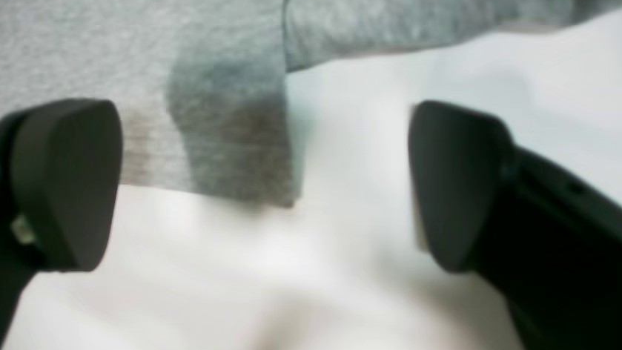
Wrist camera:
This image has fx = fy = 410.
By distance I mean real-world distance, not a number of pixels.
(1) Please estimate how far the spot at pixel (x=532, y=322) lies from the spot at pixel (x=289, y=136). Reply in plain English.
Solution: Going straight from the spot at pixel (x=532, y=322) to the spot at pixel (x=289, y=136) covers 84 millimetres.
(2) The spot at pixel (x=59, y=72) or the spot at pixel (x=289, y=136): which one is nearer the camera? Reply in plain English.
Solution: Of the spot at pixel (x=289, y=136) and the spot at pixel (x=59, y=72), the one nearer the lens is the spot at pixel (x=289, y=136).
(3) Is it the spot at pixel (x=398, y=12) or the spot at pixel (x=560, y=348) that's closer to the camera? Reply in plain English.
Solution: In the comparison between the spot at pixel (x=398, y=12) and the spot at pixel (x=560, y=348), the closer to the camera is the spot at pixel (x=560, y=348).
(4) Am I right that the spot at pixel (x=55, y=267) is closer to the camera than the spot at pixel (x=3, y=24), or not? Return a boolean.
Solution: True
